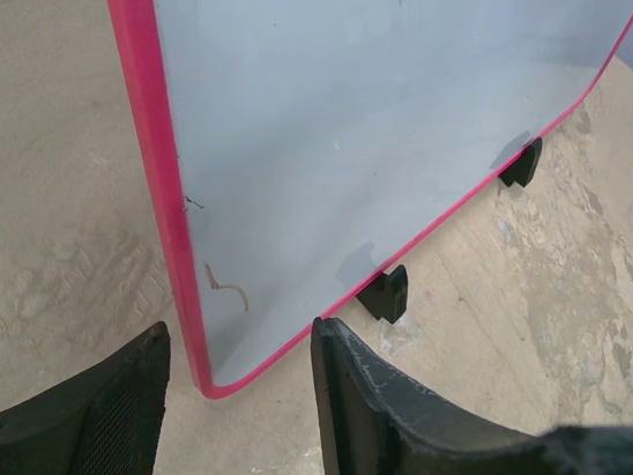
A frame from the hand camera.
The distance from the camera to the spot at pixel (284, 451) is 0.226 m.
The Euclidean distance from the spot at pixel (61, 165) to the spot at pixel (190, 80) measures 0.167 m.
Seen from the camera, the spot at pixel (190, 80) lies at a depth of 0.092 m.
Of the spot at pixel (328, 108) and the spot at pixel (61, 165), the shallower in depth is the spot at pixel (328, 108).
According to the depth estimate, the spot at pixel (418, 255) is 0.297 m from the camera.
